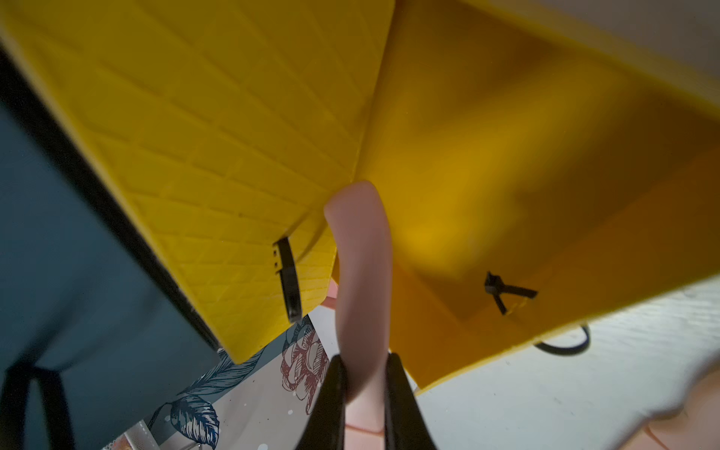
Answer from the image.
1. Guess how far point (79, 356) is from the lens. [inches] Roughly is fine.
3 inches
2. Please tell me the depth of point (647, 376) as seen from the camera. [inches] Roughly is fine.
5 inches
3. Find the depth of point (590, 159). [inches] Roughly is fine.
4 inches
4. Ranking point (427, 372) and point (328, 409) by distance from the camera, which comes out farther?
Point (427, 372)
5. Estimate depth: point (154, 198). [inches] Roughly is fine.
2 inches
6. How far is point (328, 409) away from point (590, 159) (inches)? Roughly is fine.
5 inches
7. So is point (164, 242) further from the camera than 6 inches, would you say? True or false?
False
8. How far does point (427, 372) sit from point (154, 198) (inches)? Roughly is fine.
6 inches
